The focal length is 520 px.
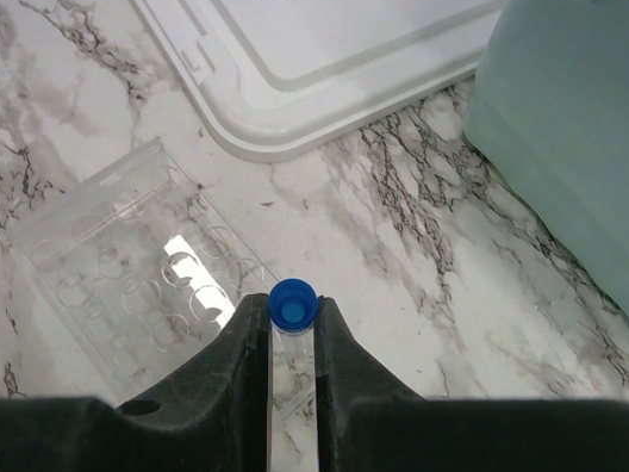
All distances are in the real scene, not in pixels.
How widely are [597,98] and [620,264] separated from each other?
0.09m

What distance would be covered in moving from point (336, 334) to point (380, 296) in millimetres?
146

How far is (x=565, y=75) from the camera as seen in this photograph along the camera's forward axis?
0.673 feet

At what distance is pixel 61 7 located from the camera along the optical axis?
30.3 centimetres

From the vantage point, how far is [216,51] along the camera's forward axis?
0.28m

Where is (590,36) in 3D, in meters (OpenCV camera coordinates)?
(0.099, -0.071, 0.185)

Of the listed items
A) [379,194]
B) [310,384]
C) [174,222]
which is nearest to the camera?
[310,384]

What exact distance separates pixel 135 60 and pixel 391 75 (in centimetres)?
14.5

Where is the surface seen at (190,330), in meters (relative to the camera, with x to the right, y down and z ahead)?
(-0.057, 0.043, 0.235)

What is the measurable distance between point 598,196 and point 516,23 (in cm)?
8.3

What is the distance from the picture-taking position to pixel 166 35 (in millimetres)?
291

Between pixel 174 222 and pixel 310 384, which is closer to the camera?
pixel 310 384

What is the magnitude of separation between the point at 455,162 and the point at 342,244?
0.277 ft

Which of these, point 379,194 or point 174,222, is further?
point 379,194

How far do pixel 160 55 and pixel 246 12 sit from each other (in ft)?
0.18

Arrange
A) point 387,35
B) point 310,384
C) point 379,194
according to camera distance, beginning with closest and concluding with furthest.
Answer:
1. point 310,384
2. point 379,194
3. point 387,35

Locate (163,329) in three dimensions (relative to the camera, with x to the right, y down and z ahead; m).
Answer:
(-0.069, 0.043, 0.234)

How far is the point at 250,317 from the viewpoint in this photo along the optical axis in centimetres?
12.2

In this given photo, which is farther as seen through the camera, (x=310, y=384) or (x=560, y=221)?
(x=560, y=221)

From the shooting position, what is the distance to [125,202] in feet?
0.84

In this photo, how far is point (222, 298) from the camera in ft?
0.80

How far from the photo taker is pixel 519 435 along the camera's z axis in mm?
32

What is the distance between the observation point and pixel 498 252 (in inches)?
10.65
